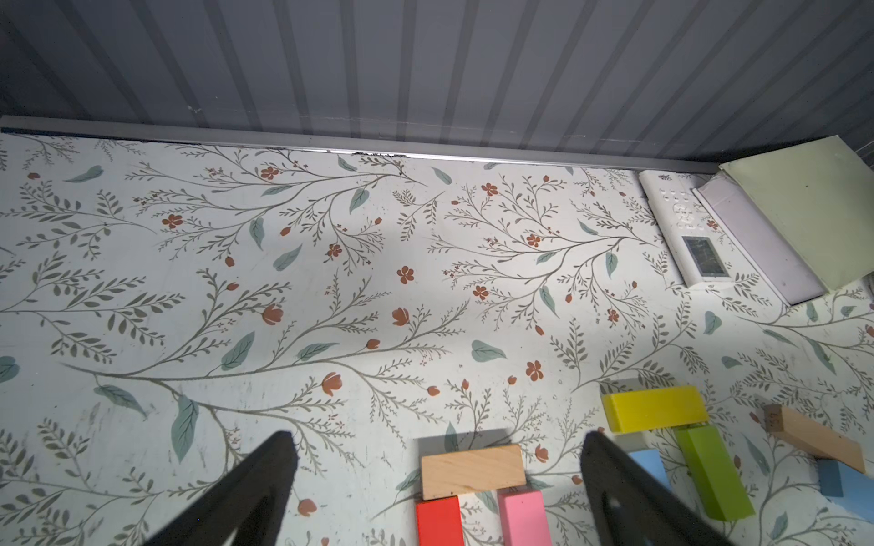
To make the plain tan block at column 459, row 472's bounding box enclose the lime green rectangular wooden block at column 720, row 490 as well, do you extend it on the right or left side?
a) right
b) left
a
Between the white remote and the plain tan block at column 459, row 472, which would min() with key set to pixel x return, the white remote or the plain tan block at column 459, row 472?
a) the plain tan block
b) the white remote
a
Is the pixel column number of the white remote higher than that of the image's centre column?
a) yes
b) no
a
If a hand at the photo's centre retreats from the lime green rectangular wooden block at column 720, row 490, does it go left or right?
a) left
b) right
a
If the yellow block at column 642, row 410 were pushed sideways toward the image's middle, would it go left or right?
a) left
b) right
a
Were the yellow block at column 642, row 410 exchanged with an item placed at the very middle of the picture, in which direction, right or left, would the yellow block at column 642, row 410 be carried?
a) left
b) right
a
